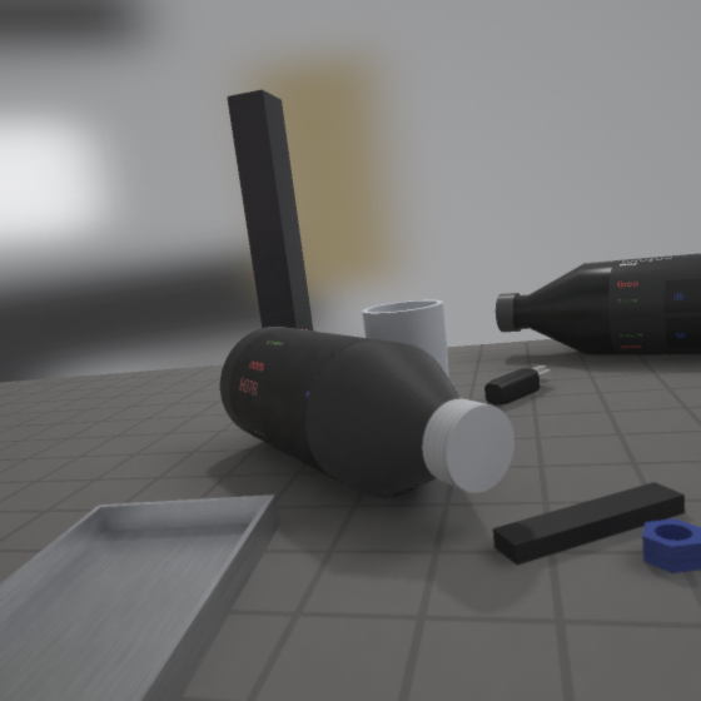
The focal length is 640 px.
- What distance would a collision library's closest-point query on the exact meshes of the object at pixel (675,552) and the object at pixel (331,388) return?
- approx. 1.8 in
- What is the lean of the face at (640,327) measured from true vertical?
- approx. 16 degrees
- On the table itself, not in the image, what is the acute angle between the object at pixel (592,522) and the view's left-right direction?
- approx. 18 degrees
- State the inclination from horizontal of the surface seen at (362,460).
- approx. 76 degrees
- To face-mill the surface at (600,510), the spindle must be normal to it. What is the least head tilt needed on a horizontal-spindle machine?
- approx. 90 degrees
